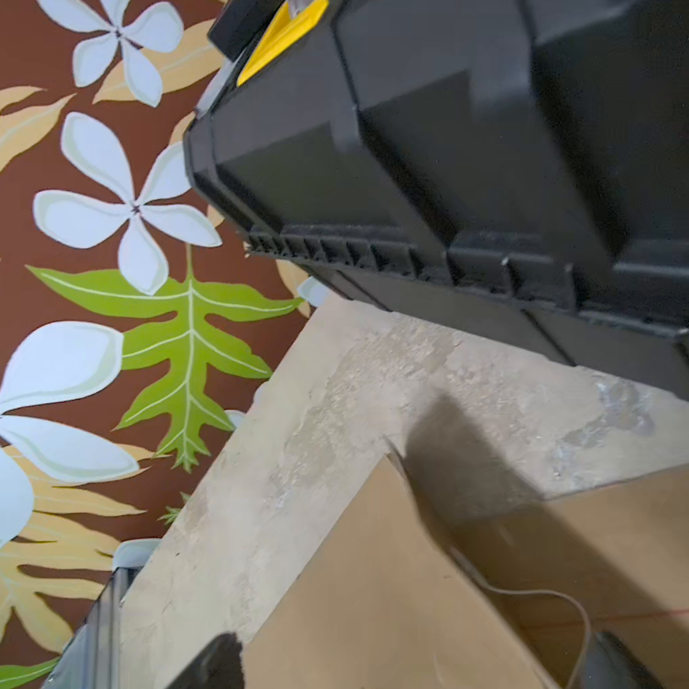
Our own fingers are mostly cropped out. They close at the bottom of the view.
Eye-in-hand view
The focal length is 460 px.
Projected onto the approach axis, the distance from the fingertips to the brown paper file bag seen at <382, 623> comes to 5 inches.
In the photo, the brown paper file bag seen at <382, 623> is found to the left of the gripper.
